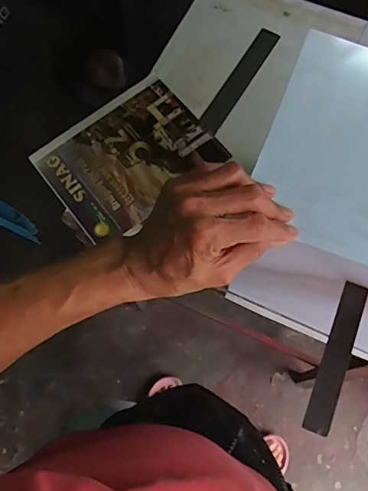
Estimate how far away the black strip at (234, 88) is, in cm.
83.5
